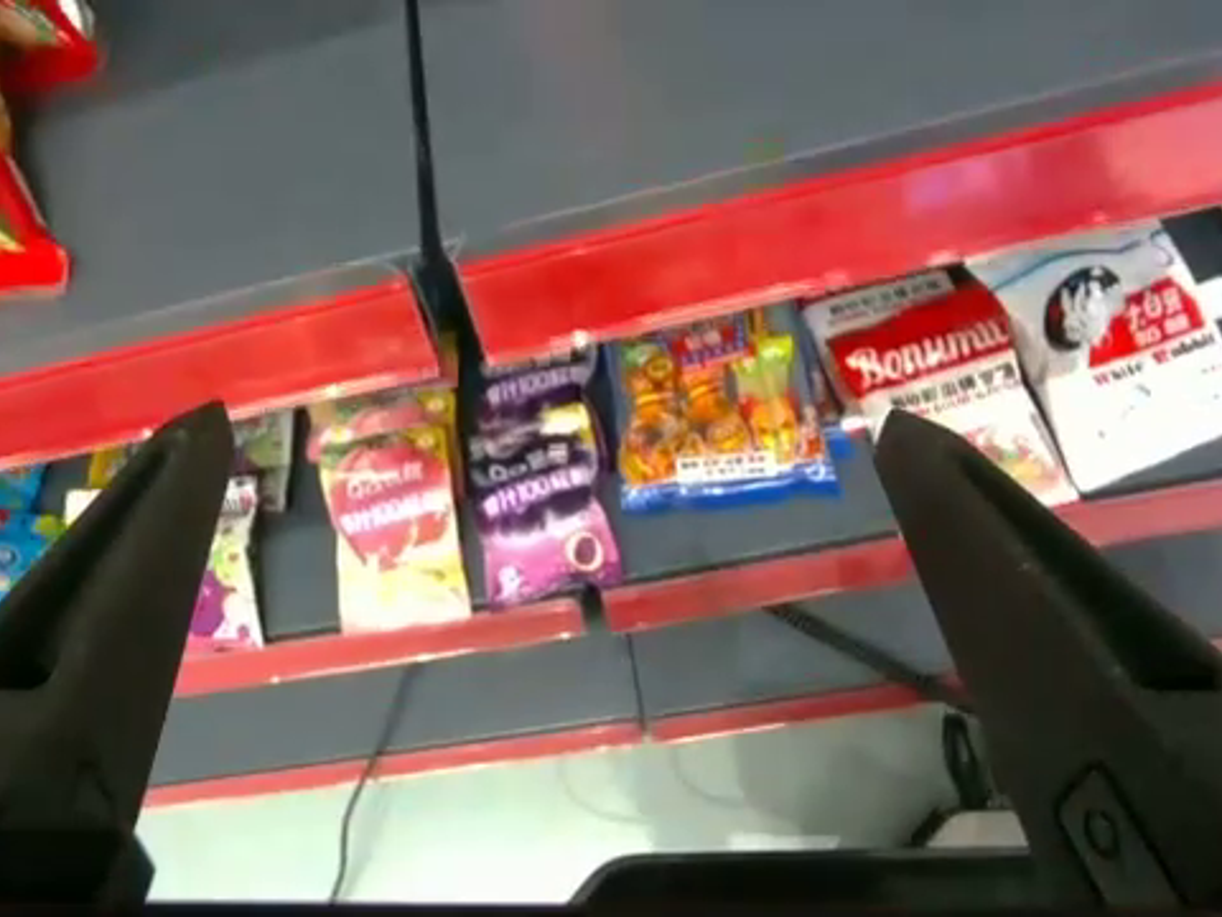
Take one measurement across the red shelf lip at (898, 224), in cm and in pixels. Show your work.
Actual size ≈ 3.7 cm
Endpoints: (885, 163), (909, 270)
Size in the image = √((909 − 885)² + (270 − 163)²) = 110 px
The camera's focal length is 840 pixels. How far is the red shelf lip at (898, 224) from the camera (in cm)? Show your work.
Distance = focal length × actual size ÷ size in the image = 840 × 3.7 ÷ 110 = 28.3 cm
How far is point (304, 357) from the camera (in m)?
0.314
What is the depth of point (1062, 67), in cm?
26.0
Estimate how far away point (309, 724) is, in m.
1.056
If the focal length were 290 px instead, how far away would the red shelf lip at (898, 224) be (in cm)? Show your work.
Distance = focal length × actual size ÷ size in the image = 290 × 3.7 ÷ 110 = 9.8 cm
